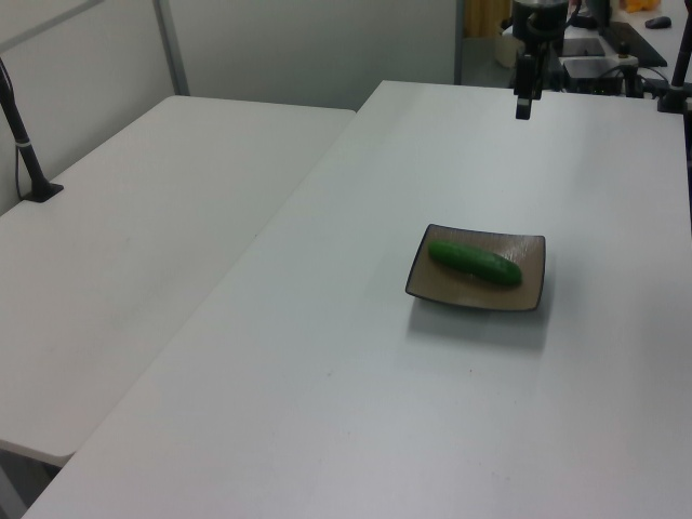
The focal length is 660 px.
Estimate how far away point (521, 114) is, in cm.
102.8
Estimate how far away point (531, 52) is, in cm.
99.3
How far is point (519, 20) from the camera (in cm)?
98.4
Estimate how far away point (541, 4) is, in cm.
95.7
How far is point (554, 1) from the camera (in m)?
0.943
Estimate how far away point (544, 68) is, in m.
1.064
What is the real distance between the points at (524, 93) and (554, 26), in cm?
10.3
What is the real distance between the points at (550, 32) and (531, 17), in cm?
3.7
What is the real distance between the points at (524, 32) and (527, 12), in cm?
2.9
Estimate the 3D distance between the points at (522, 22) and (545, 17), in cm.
3.3
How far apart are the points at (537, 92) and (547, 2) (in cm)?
18.3
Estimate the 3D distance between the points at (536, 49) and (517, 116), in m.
0.105
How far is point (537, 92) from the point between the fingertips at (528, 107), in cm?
4.6
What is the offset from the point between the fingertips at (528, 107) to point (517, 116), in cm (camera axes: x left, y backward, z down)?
2.7, 3.5, 2.2
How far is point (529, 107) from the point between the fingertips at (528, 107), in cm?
5.3
